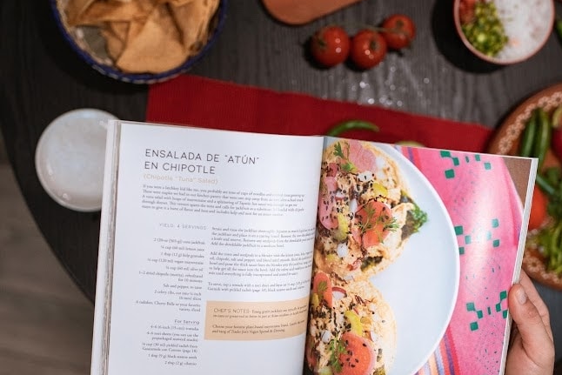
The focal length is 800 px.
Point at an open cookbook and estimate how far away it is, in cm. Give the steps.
Location: (305, 274)
Edge pixels: (100, 264), (514, 281)
Size in the image = √((514 - 100)² + (281 - 264)²) = 414 px
Physical size ≈ 38.9 cm
Distance = focal length · physical size / size in the image = 800 · 38.9 / 414 = 75.2 cm
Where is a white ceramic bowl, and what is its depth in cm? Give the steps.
Location: (74, 158)
Edge pixels: (70, 209), (79, 109)
Size in the image = √((79 - 70)² + (209 - 109)²) = 100 px
Physical size ≈ 11.6 cm
Distance = focal length · physical size / size in the image = 800 · 11.6 / 100 = 92.8 cm
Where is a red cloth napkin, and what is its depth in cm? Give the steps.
Location: (297, 114)
Edge pixels: (149, 96), (488, 137)
Size in the image = √((488 - 149)² + (137 - 96)²) = 341 px
Physical size ≈ 41.4 cm
Distance = focal length · physical size / size in the image = 800 · 41.4 / 341 = 97.1 cm
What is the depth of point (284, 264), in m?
0.744
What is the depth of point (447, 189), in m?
0.736
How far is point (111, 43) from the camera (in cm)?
89.0
